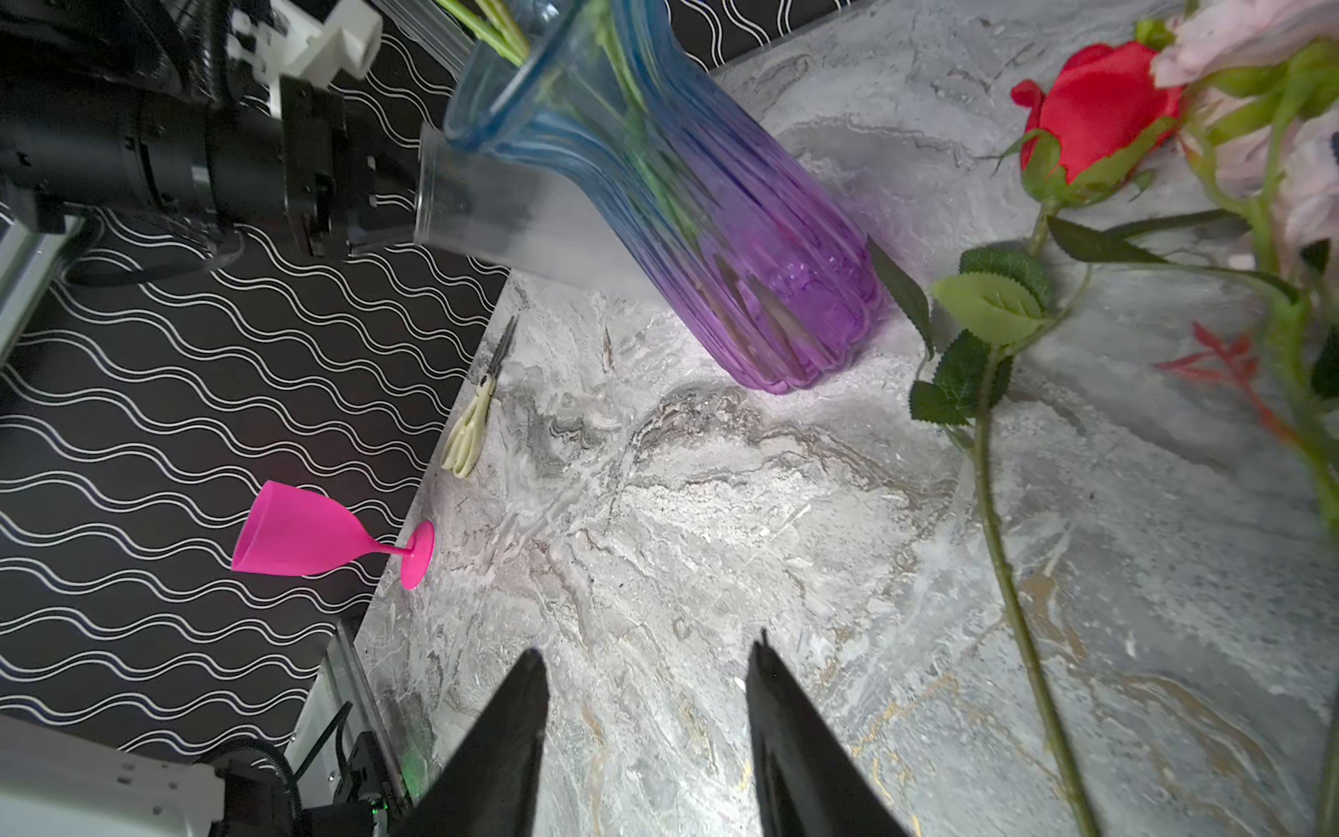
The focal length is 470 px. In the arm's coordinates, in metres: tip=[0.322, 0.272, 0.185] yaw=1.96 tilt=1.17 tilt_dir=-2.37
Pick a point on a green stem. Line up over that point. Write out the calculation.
Green stem: pixel (1057, 742)
Going straight down, the gripper lands at: (899, 693)
Offset right in the picture ≈ 0.050 m
Offset up in the picture ≈ -0.015 m
Picture right, in the arm's axes = (cos(yaw), sin(yaw)) = (cos(1.96), sin(1.96)) = (-0.379, 0.925)
Picture up, in the arm's axes = (-sin(yaw), cos(yaw)) = (-0.925, -0.379)
Move = offset right * picture right + offset up * picture up = 0.050 * (-0.379, 0.925) + (-0.015) * (-0.925, -0.379) = (-0.005, 0.052) m
Target = tip + move = (0.322, 0.272) + (-0.005, 0.052) = (0.317, 0.324) m
Length of the move = sqrt((-0.005)^2 + 0.052^2) = 0.052 m
Lined up before the move (within 0.02 m)? 0.052 >= 0.02, so no
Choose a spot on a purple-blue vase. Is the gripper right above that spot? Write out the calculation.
Purple-blue vase: pixel (611, 111)
Going straight down, the gripper lands at: (899, 693)
Offset right in the picture ≈ 0.006 m (as if seen from straight overhead; perspective puts the point's pixel left of the landing spot)
Offset up in the picture ≈ 0.156 m
Picture right, in the arm's axes = (cos(yaw), sin(yaw)) = (cos(1.96), sin(1.96)) = (-0.379, 0.925)
Picture up, in the arm's axes = (-sin(yaw), cos(yaw)) = (-0.925, -0.379)
Move = offset right * picture right + offset up * picture up = 0.006 * (-0.379, 0.925) + 0.156 * (-0.925, -0.379) = (-0.147, -0.054) m
Target = tip + move = (0.322, 0.272) + (-0.147, -0.054) = (0.175, 0.218) m
Length of the move = sqrt((-0.147)^2 + (-0.054)^2) = 0.157 m
Lined up (within 0.02 m)? 0.157 >= 0.02, so no
